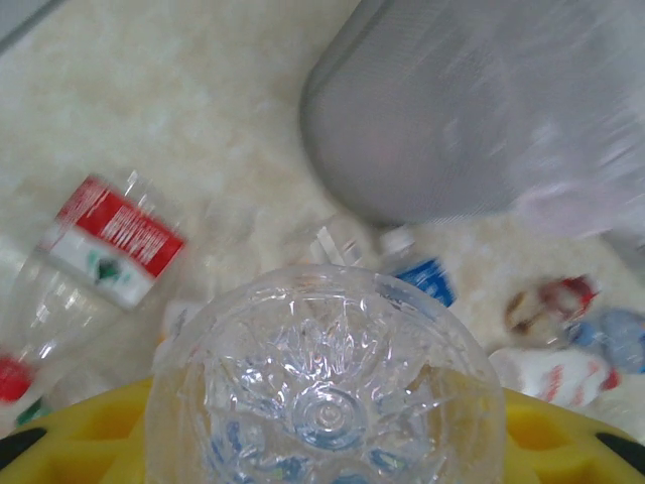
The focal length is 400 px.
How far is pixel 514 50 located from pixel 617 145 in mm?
60

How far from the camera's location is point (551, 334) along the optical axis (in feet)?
1.742

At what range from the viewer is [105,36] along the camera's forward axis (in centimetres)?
33.2

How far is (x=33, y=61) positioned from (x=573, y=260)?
675 mm

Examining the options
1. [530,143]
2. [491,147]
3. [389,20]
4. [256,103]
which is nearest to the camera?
[530,143]

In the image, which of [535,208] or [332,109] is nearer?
[535,208]

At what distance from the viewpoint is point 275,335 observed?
2.95 inches

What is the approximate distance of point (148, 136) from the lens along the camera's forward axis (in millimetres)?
337

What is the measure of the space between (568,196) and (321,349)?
0.613ft

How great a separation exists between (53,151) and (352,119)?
236 millimetres

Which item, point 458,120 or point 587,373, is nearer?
point 458,120

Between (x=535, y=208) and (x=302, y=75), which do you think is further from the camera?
(x=302, y=75)

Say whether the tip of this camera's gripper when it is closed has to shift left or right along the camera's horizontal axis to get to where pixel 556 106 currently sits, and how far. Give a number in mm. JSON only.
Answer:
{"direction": "right", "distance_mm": 104}

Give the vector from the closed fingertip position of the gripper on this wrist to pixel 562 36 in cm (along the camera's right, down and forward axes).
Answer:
(9.7, -11.7, 6.2)

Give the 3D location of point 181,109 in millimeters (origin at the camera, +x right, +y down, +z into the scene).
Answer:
(-120, -121, 352)

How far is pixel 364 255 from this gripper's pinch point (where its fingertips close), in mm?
327

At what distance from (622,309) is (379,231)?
0.407 metres

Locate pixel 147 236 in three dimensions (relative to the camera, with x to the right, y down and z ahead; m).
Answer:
(-0.124, -0.007, 0.291)

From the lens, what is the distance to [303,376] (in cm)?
7.2

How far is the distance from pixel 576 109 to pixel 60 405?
0.332m

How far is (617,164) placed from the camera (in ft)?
0.568

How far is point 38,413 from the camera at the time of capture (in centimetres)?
25.0

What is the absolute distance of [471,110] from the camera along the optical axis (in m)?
0.217

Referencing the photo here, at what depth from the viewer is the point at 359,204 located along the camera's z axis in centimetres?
39.1

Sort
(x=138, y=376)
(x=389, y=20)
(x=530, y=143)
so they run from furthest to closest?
1. (x=138, y=376)
2. (x=389, y=20)
3. (x=530, y=143)

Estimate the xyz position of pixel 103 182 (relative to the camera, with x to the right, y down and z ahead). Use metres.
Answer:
(-0.172, -0.051, 0.318)

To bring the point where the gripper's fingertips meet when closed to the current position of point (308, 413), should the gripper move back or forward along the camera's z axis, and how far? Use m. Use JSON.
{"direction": "back", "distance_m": 0.025}
